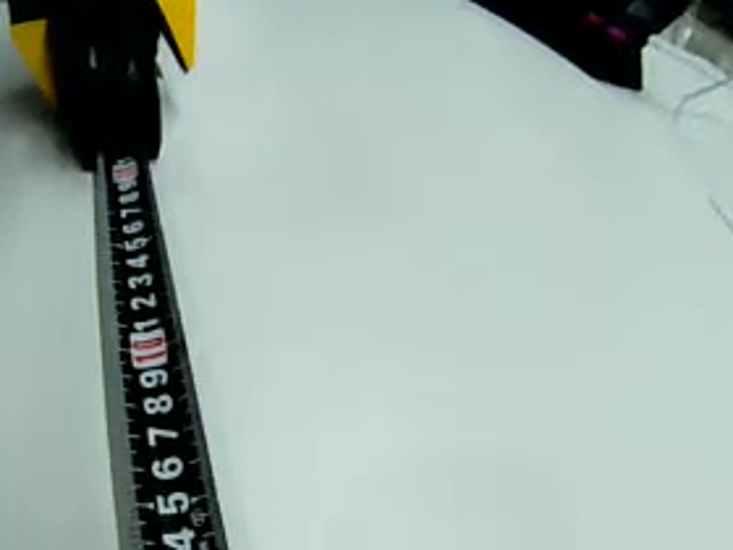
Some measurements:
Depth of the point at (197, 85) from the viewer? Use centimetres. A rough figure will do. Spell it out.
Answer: Thirty centimetres.
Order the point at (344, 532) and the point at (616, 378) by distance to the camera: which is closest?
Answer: The point at (344, 532).
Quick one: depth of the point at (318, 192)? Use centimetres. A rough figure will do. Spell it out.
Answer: Twenty-four centimetres.
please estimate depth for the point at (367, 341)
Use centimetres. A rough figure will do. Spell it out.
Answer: Eighteen centimetres.
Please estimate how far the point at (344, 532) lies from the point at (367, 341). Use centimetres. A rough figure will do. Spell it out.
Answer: Seven centimetres.
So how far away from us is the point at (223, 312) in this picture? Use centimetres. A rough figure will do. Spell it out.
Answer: Eighteen centimetres.
